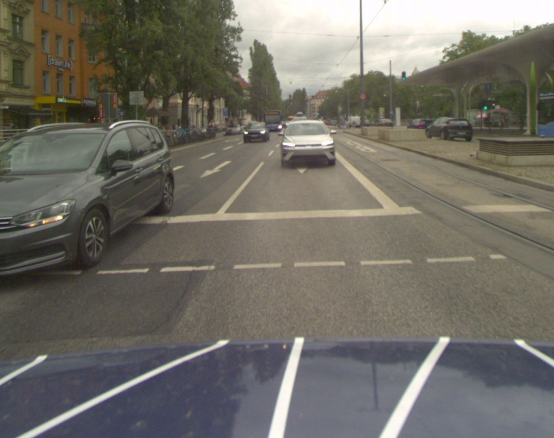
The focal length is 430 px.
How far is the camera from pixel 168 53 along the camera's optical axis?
3170 cm

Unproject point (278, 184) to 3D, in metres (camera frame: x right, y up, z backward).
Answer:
(0.08, 0.94, -11.22)

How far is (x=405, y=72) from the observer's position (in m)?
41.3

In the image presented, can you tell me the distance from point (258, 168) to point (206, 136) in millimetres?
21702

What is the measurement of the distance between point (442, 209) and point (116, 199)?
5.44 metres

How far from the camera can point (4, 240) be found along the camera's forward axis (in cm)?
438

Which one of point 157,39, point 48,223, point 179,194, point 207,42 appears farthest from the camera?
point 207,42

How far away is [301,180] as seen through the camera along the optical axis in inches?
461

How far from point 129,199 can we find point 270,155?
1409 centimetres

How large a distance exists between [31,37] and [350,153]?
2734 cm

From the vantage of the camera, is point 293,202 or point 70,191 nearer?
point 70,191

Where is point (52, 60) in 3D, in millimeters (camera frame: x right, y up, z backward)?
(-18465, 13062, -34521)

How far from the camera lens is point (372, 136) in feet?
106

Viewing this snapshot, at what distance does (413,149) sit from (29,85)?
2880 centimetres

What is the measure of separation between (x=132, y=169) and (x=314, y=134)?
1054 centimetres

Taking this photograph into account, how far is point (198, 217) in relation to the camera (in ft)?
26.4

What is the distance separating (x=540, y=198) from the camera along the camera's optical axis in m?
8.28

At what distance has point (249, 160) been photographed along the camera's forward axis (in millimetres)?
18138

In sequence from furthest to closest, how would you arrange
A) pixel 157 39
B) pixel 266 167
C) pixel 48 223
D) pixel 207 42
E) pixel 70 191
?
pixel 207 42, pixel 157 39, pixel 266 167, pixel 70 191, pixel 48 223

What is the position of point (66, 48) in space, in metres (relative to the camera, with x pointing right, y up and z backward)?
(-18.39, 14.84, -36.28)

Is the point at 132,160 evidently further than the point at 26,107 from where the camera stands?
No

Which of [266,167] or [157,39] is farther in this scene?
[157,39]

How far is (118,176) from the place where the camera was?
18.2ft
